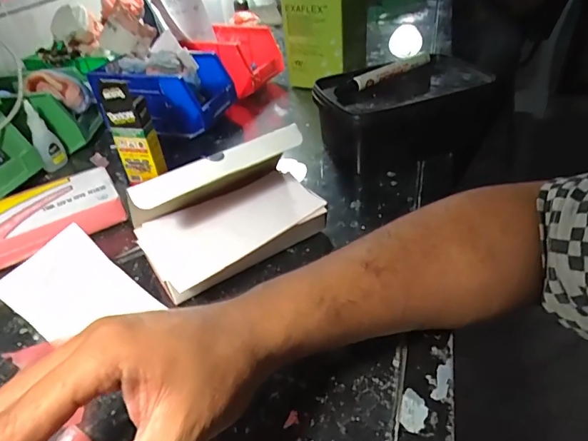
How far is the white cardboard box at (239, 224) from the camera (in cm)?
36.3
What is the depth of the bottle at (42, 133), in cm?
53.0
